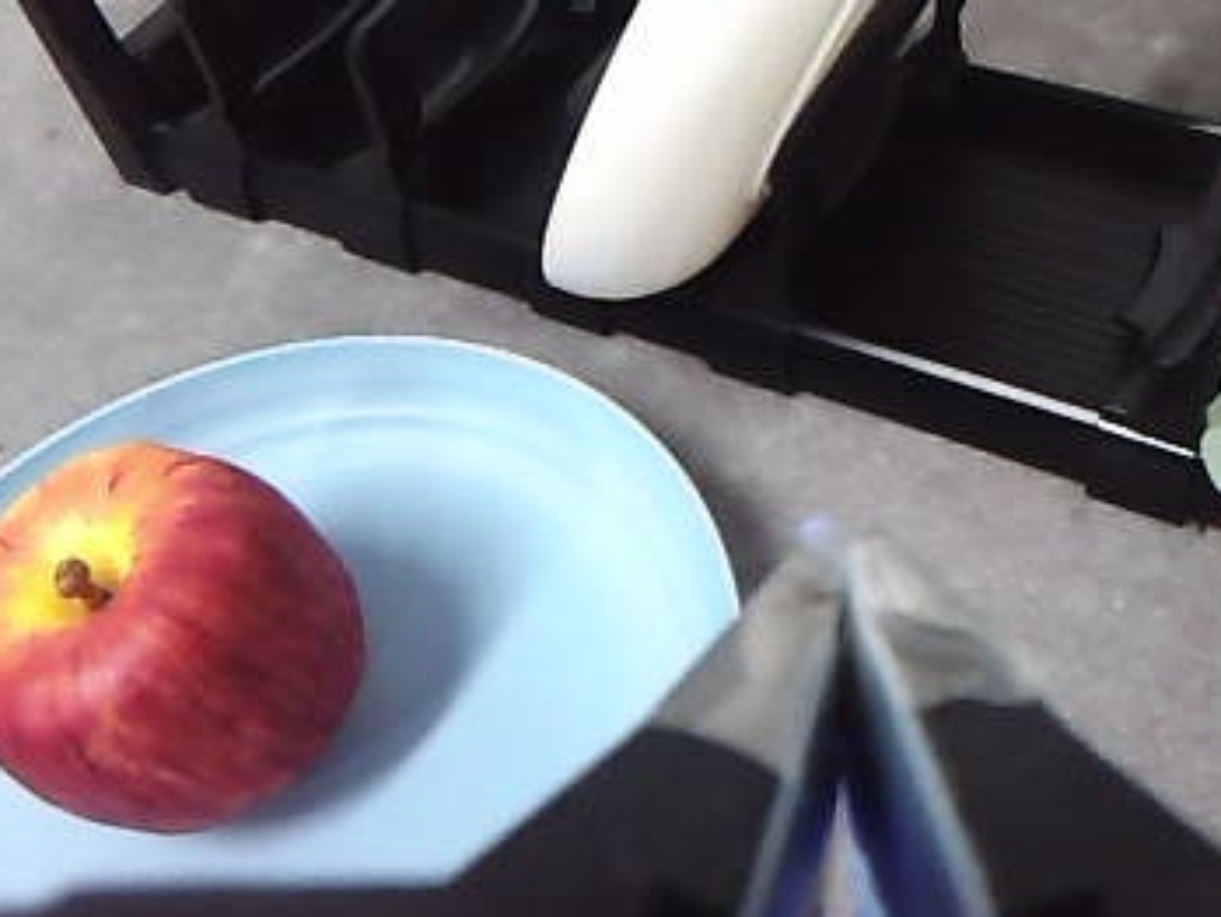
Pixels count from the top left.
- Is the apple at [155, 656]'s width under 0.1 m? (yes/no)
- Yes.
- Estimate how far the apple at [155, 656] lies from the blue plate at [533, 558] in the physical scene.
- The straight-line distance between the blue plate at [533, 558] and the apple at [155, 656] is 0.093 m.
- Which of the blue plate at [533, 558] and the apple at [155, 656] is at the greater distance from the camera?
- Depth comparison of the blue plate at [533, 558] and the apple at [155, 656]: the farther is the blue plate.
